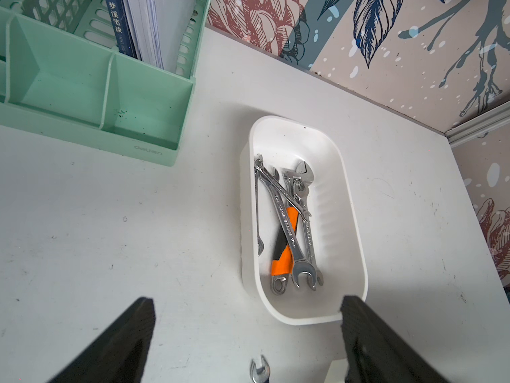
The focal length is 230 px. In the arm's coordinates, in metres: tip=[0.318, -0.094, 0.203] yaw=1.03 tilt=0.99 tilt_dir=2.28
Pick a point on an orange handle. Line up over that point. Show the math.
Orange handle: at (280, 266)
Where the gripper would land: (174, 298)
Error right in the image ≈ 0.134 m
Error up in the image ≈ 0.035 m
Image right, in the arm's axes = (cos(yaw), sin(yaw)) = (cos(1.03), sin(1.03)) = (0.515, 0.857)
Image up, in the arm's axes = (-sin(yaw), cos(yaw)) = (-0.857, 0.515)
Move = error right × image right + error up × image up = 0.134 × (0.515, 0.857) + 0.035 × (-0.857, 0.515) = (0.039, 0.133) m
Goal = tip + move = (0.318, -0.094) + (0.039, 0.133) = (0.357, 0.039) m
Length of the move = √(0.039² + 0.133²) = 0.139 m
Lined up already (within 0.02 m)? 0.139 ≥ 0.02, so no
